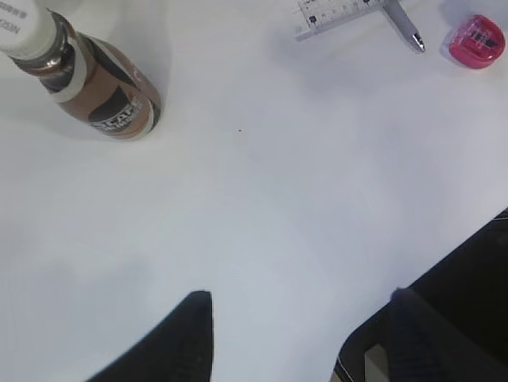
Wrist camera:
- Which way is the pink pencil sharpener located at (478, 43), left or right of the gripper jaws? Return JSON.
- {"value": "right"}
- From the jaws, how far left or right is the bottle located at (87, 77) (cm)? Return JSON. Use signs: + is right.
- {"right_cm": -12.9}
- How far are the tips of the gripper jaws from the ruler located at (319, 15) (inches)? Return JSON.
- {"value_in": 13.4}
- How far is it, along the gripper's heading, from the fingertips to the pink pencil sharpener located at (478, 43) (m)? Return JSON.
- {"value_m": 0.299}
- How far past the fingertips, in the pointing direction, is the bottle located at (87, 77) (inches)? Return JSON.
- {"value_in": 7.3}
